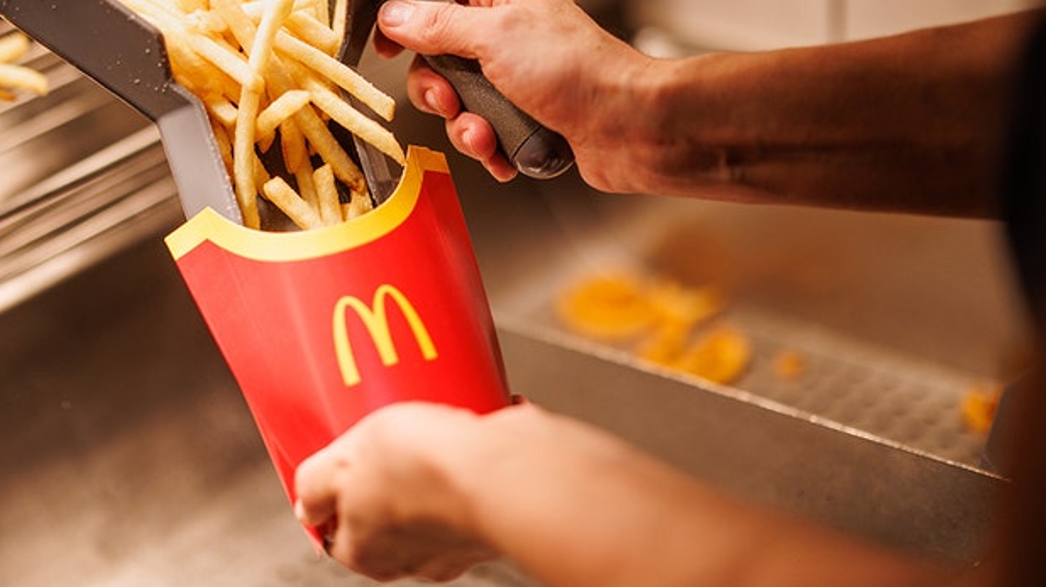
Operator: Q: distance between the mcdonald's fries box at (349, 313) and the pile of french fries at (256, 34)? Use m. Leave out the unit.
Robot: 0.110
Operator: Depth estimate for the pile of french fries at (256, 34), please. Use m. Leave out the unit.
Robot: 0.813
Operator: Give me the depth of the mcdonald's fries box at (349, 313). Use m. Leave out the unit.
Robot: 0.776
